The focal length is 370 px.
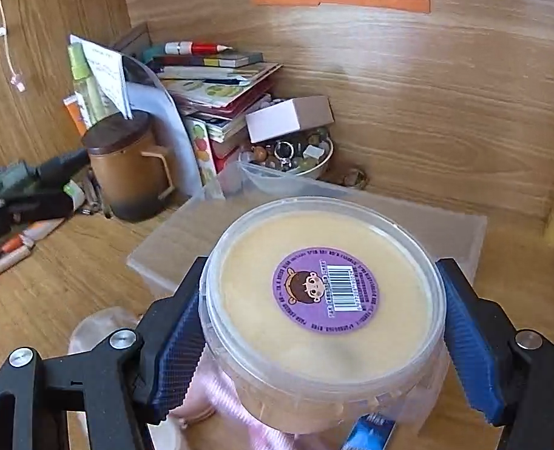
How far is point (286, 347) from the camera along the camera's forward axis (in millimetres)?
86

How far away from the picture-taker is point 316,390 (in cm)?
7.9

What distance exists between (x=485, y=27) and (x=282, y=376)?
0.34 meters

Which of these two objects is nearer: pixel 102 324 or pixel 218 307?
pixel 218 307

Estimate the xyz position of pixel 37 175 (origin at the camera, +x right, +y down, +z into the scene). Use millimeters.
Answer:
(-161, -26, 213)

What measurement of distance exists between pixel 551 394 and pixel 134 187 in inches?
17.45

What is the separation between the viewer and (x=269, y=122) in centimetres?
40.3

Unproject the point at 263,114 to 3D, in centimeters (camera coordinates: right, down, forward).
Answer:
(-1.6, -12.2, 40.2)

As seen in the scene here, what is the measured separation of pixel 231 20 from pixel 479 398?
1.576 ft

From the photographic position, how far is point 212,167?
440mm

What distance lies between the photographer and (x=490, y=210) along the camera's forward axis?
0.39m

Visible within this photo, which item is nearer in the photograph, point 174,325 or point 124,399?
point 124,399

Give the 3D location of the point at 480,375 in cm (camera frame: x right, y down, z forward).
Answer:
(4.2, 3.4, 6.8)

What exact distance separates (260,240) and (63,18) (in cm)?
53.7

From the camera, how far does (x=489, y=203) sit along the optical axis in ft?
1.26

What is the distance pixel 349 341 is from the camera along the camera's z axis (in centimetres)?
8.7

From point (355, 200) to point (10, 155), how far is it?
1.561ft

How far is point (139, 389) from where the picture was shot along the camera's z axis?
6.8 centimetres

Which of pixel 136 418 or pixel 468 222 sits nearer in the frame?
pixel 136 418

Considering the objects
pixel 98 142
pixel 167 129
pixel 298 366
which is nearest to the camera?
pixel 298 366

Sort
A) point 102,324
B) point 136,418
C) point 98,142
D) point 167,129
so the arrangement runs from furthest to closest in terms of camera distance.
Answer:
point 167,129, point 98,142, point 102,324, point 136,418

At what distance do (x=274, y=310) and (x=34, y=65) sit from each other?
53.4cm

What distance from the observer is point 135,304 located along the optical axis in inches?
14.33
